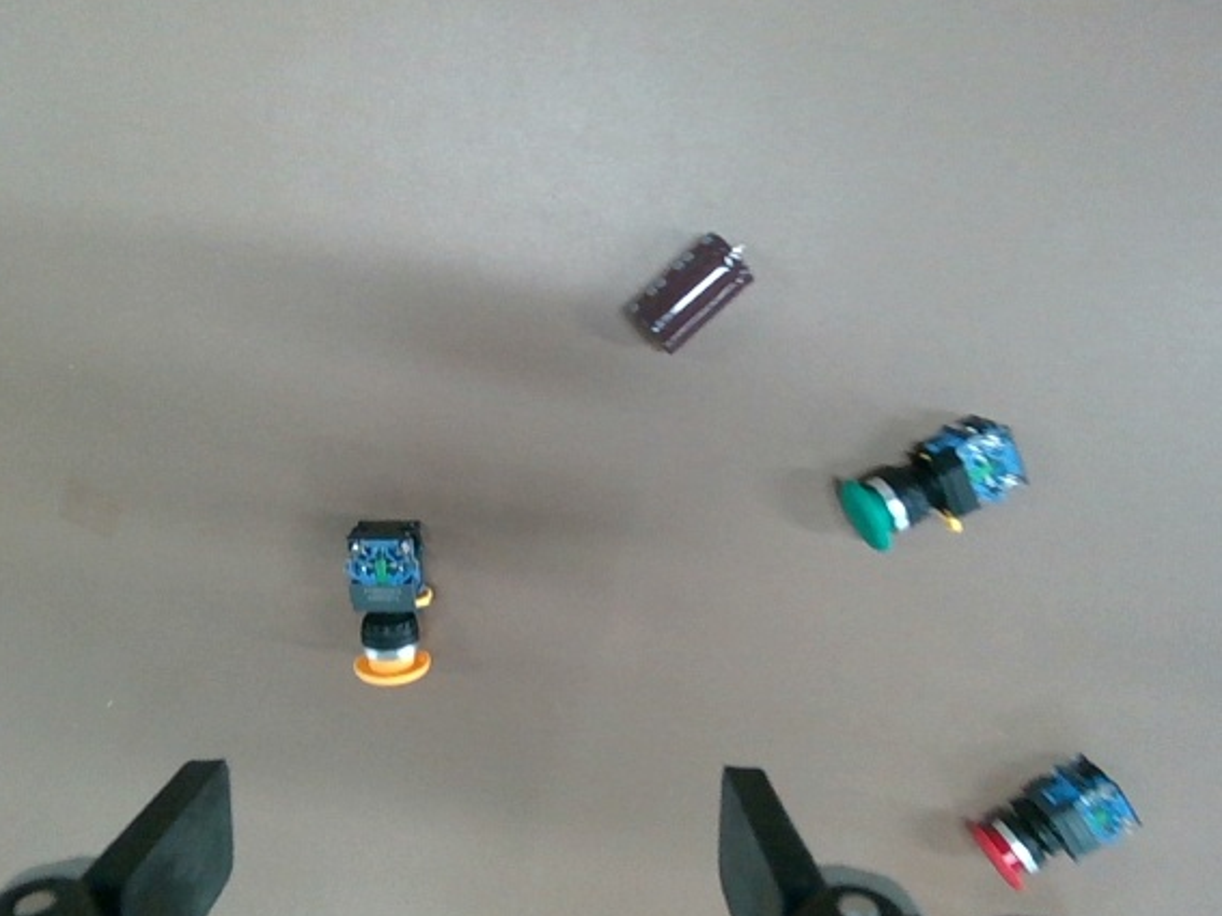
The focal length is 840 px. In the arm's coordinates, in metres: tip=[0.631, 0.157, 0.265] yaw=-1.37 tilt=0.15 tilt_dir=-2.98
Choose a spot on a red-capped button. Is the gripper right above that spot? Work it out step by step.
Red-capped button: pixel (1054, 815)
Going straight down, the gripper lands at: (513, 459)
Gap right in the image ~ 0.293 m
Gap up in the image ~ -0.199 m
Image right, in the arm's axes = (cos(yaw), sin(yaw)) = (cos(-1.37), sin(-1.37)) = (0.199, -0.980)
Image up, in the arm's axes = (-sin(yaw), cos(yaw)) = (0.980, 0.199)
Move = gap right * image right + gap up * image up = 0.293 * (0.199, -0.980) + (-0.199) * (0.980, 0.199) = (-0.137, -0.327) m
Goal = tip + move = (0.631, 0.157) + (-0.137, -0.327) = (0.494, -0.170) m
Distance to move = sqrt((-0.137)**2 + (-0.327)**2) = 0.355 m
Lined up (within 0.02 m)? 0.355 >= 0.02, so no
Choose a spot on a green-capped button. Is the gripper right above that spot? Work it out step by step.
Green-capped button: pixel (921, 483)
Going straight down, the gripper lands at: (513, 459)
Gap right in the image ~ 0.197 m
Gap up in the image ~ -0.009 m
Image right, in the arm's axes = (cos(yaw), sin(yaw)) = (cos(-1.37), sin(-1.37)) = (0.199, -0.980)
Image up, in the arm's axes = (-sin(yaw), cos(yaw)) = (0.980, 0.199)
Move = gap right * image right + gap up * image up = 0.197 * (0.199, -0.980) + (-0.009) * (0.980, 0.199) = (0.030, -0.195) m
Goal = tip + move = (0.631, 0.157) + (0.030, -0.195) = (0.661, -0.038) m
Distance to move = sqrt(0.030**2 + (-0.195)**2) = 0.197 m
Lined up (within 0.02 m)? 0.197 >= 0.02, so no
